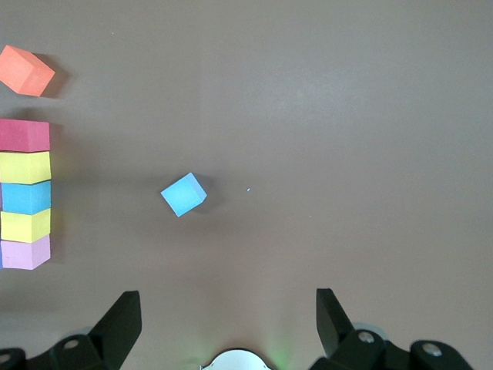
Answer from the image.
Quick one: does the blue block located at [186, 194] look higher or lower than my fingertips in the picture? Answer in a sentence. The blue block located at [186, 194] is higher in the picture.
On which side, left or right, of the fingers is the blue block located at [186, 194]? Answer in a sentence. From the hand's current position, the blue block located at [186, 194] is to the left.
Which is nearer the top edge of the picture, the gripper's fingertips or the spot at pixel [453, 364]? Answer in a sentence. The gripper's fingertips are closer to the top edge than the spot at pixel [453, 364].
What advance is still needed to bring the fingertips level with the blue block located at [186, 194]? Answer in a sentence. The approach depth from the fingertips to the blue block located at [186, 194] is about 421 mm.
